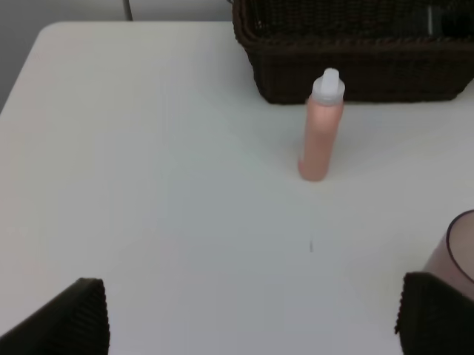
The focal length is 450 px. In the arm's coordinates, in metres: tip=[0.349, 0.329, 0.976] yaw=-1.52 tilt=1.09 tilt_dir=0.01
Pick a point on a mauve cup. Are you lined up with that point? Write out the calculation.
Mauve cup: pixel (452, 262)
Where the gripper would land, going straight down: below the image
Offset right in the image ≈ 0.141 m
Offset up in the image ≈ 0.085 m
Image right, in the arm's axes = (cos(yaw), sin(yaw)) = (cos(-1.52), sin(-1.52)) = (0.051, -0.999)
Image up, in the arm's axes = (-sin(yaw), cos(yaw)) = (0.999, 0.051)
Move = offset right × image right + offset up × image up = 0.141 × (0.051, -0.999) + 0.085 × (0.999, 0.051) = (0.092, -0.137) m
Goal = tip + move = (0.349, 0.329) + (0.092, -0.137) = (0.441, 0.192) m
Distance to move = √(0.092² + (-0.137)²) = 0.165 m
Lined up (within 0.02 m)? 0.165 ≥ 0.02, so no
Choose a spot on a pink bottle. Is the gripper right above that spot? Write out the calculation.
Pink bottle: pixel (324, 101)
Where the gripper would land, going straight down: below the image
Offset right in the image ≈ 0.081 m
Offset up in the image ≈ 0.240 m
Image right, in the arm's axes = (cos(yaw), sin(yaw)) = (cos(-1.52), sin(-1.52)) = (0.051, -0.999)
Image up, in the arm's axes = (-sin(yaw), cos(yaw)) = (0.999, 0.051)
Move = offset right × image right + offset up × image up = 0.081 × (0.051, -0.999) + 0.240 × (0.999, 0.051) = (0.244, -0.069) m
Goal = tip + move = (0.349, 0.329) + (0.244, -0.069) = (0.593, 0.260) m
Distance to move = √(0.244² + (-0.069)²) = 0.254 m
Lined up (within 0.02 m)? 0.254 ≥ 0.02, so no
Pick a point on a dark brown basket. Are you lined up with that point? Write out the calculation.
Dark brown basket: pixel (420, 73)
Where the gripper would land, going straight down: below the image
Offset right in the image ≈ 0.208 m
Offset up in the image ≈ 0.341 m
Image right, in the arm's axes = (cos(yaw), sin(yaw)) = (cos(-1.52), sin(-1.52)) = (0.051, -0.999)
Image up, in the arm's axes = (-sin(yaw), cos(yaw)) = (0.999, 0.051)
Move = offset right × image right + offset up × image up = 0.208 × (0.051, -0.999) + 0.341 × (0.999, 0.051) = (0.351, -0.190) m
Goal = tip + move = (0.349, 0.329) + (0.351, -0.190) = (0.700, 0.139) m
Distance to move = √(0.351² + (-0.190)²) = 0.399 m
Lined up (within 0.02 m)? 0.399 ≥ 0.02, so no
